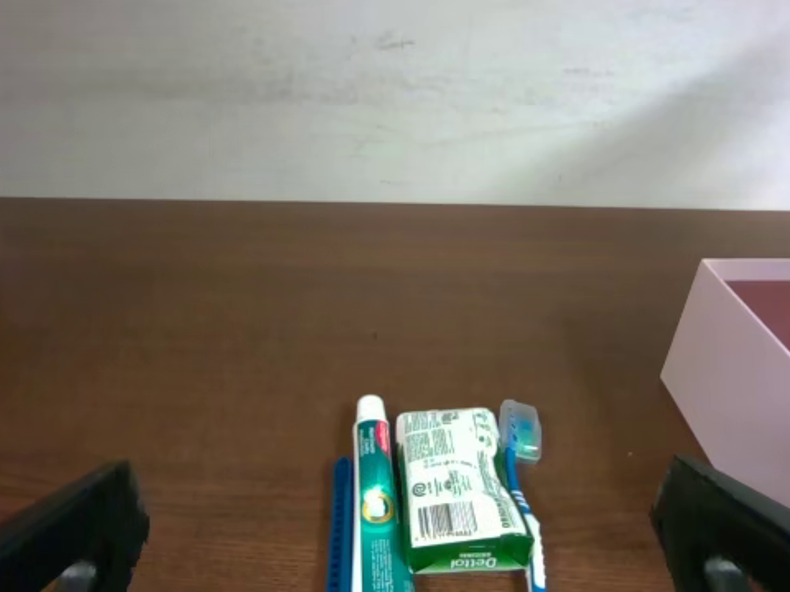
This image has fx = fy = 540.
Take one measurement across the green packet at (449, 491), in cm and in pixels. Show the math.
Real span: about 4.9 cm
Opposite edges: (403, 494), (505, 488)
Apparent span = sqrt((505 - 403)^2 + (494 - 488)^2) = 102 px
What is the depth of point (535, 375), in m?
0.373
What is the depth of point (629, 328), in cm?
42.1
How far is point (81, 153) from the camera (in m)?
0.606
